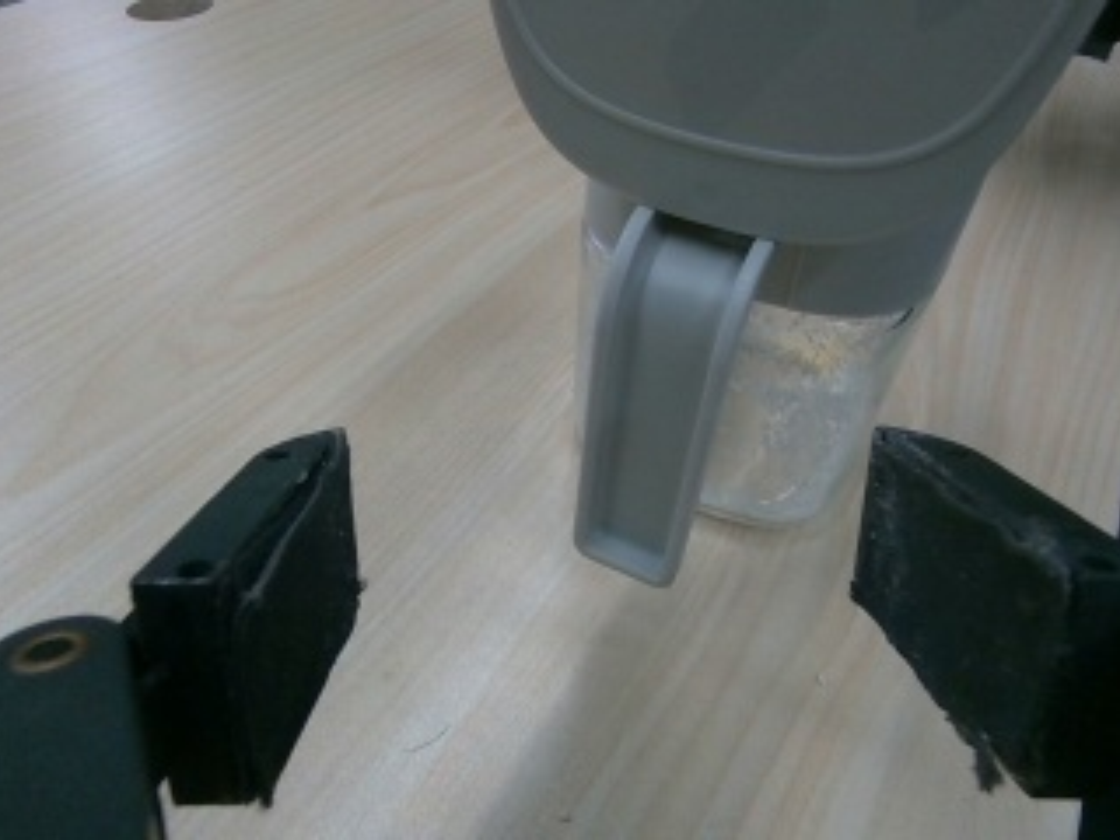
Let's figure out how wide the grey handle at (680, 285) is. 0.021m
